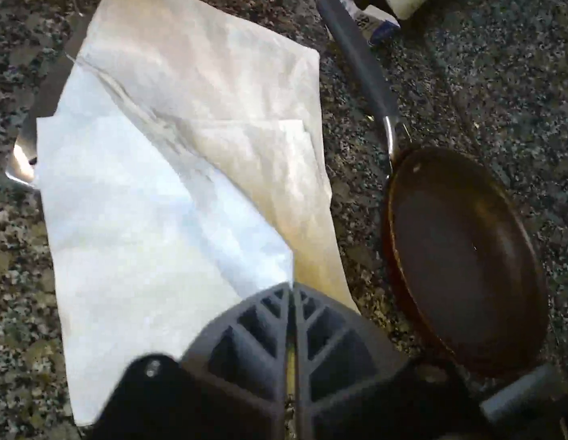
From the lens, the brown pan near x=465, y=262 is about 36.1 cm away.
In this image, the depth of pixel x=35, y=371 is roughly 18.7 cm.
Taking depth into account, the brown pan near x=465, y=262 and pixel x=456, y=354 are 10.2 cm apart.
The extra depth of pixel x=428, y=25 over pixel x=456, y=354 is 22.0 cm.
